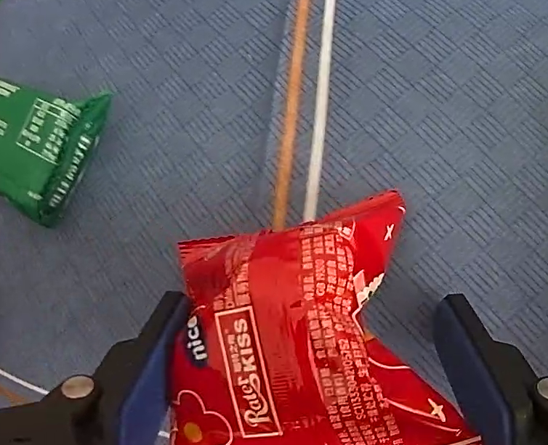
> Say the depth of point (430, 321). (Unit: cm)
12.2 centimeters
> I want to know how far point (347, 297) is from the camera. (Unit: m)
0.095 meters
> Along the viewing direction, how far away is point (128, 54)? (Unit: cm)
16.6 centimeters
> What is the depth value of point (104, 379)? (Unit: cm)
7.9 centimeters
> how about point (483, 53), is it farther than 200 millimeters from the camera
no
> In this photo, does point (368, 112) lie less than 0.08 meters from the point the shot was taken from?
no
